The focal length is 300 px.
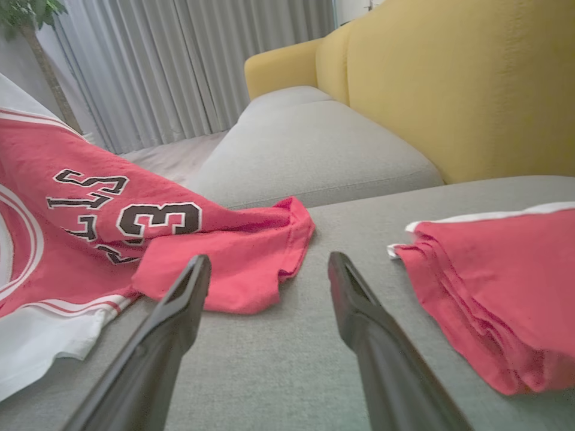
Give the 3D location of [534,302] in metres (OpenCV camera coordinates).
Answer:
(0.132, 0.047, 0.161)

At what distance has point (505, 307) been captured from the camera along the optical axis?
0.545ft

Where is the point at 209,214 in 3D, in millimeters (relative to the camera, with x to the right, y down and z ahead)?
(-83, -1, 311)

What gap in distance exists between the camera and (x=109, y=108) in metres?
3.41

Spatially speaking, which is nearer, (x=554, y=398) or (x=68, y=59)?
(x=554, y=398)

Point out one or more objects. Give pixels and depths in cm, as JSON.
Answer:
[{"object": "garment", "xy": [79, 221], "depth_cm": 28.7}, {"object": "yellow backrest", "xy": [480, 90], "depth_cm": 49.0}]

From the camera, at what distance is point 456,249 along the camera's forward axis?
199 mm

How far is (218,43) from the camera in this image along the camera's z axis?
3194 millimetres

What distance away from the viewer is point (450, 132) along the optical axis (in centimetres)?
57.2

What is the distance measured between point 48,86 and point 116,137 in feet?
2.78

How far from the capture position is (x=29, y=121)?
1.009ft

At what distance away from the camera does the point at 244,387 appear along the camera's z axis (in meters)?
0.17

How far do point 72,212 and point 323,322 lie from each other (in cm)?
27.1

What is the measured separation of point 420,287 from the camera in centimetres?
20.1

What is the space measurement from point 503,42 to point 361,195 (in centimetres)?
28.9

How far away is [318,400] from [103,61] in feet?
13.42

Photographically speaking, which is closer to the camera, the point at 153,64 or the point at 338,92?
the point at 338,92
